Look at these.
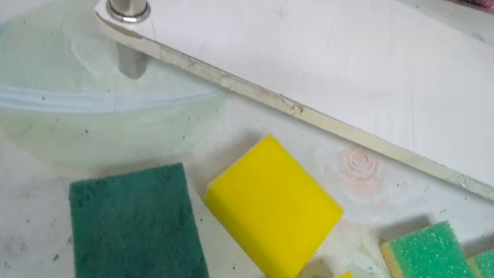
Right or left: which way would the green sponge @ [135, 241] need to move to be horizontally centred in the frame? right
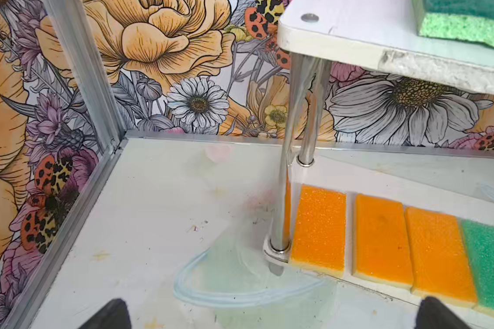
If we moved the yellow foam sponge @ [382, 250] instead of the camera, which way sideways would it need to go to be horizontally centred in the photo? left
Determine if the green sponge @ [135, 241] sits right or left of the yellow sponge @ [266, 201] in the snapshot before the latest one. left
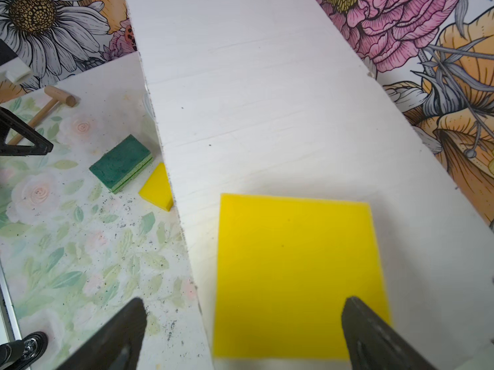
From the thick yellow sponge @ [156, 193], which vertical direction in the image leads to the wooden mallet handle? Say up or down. up
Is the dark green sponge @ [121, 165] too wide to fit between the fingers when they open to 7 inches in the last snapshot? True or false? false
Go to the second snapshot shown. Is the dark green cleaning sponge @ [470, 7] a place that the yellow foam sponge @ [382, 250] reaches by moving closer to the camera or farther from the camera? closer
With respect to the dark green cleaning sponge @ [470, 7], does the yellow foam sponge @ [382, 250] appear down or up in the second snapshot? down
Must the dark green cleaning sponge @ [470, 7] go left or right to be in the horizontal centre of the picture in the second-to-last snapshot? left
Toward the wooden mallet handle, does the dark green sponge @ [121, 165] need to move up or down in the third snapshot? up
